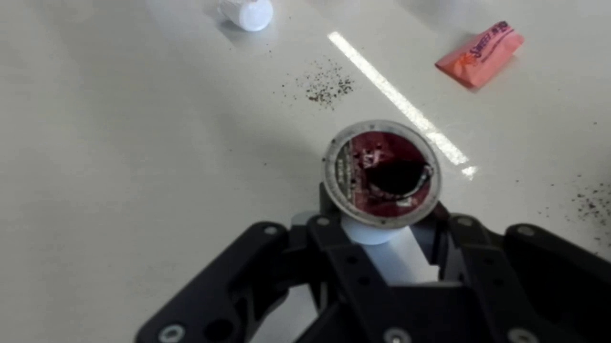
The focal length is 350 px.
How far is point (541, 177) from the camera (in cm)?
18.7
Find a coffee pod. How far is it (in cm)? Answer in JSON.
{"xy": [382, 172], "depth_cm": 14.8}
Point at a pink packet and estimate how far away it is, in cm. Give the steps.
Position in the image: (480, 55)
Opposite edges: (452, 78), (520, 35)
Apparent size = sqrt((520 - 452)^2 + (78 - 35)^2) = 80 px
Real size ≈ 5.1 cm
Distance from the camera = focal length * real size / apparent size = 350 * 5.1 / 80 = 22.3 cm
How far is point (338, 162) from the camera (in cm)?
14.9
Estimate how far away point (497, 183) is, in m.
0.187
